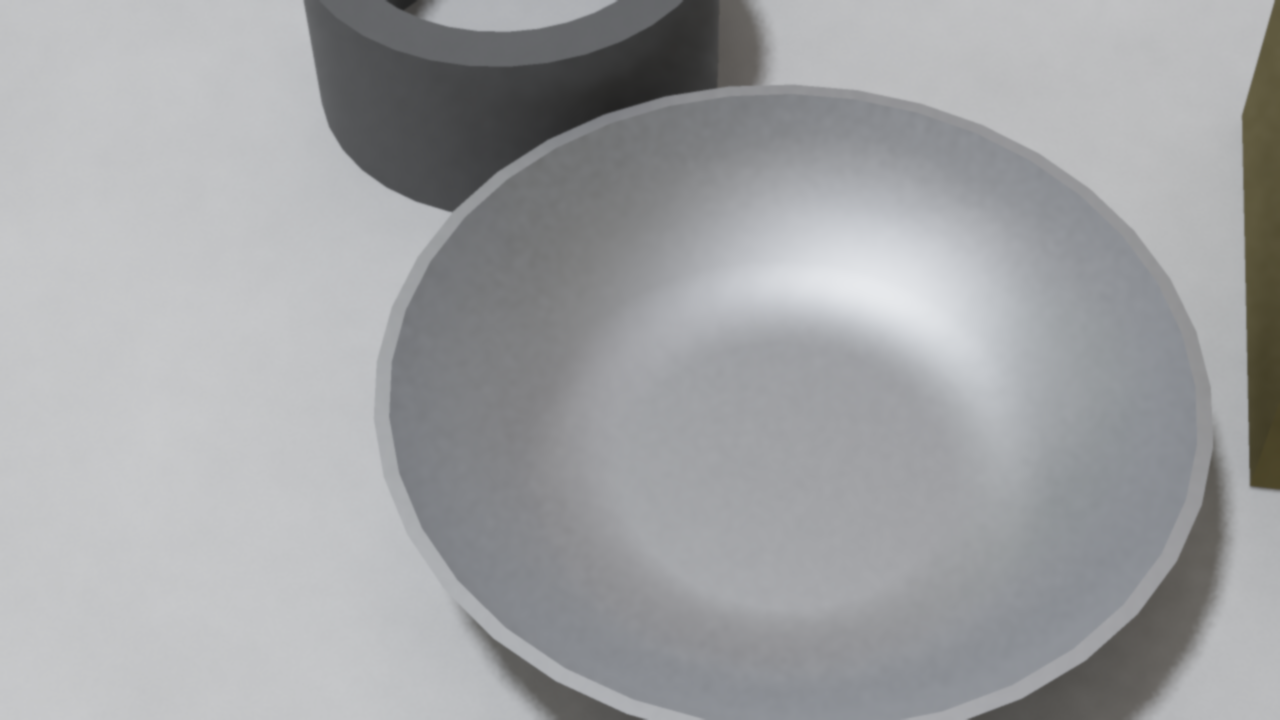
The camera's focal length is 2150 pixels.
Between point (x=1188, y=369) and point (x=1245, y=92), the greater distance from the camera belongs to point (x=1245, y=92).
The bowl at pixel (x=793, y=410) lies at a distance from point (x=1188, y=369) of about 3.3 inches.
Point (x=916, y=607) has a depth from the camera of 16.8 inches.
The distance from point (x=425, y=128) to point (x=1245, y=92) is 7.9 inches.
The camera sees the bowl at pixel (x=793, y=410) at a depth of 18.0 inches.
